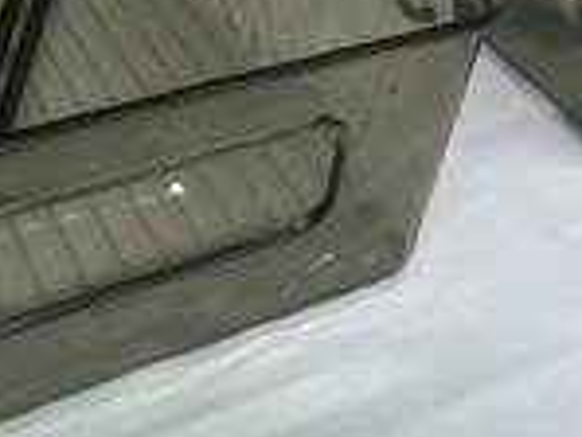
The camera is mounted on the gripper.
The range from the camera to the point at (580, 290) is 22.1 cm.
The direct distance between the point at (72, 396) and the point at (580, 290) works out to 12.8 cm.
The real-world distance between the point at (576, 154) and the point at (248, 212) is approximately 10.4 cm.
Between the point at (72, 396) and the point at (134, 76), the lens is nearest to the point at (72, 396).
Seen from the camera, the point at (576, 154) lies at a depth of 25.8 cm.
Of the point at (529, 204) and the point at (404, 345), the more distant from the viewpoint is the point at (529, 204).
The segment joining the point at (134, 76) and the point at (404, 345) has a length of 12.0 cm.
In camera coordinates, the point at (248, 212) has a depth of 22.6 cm.
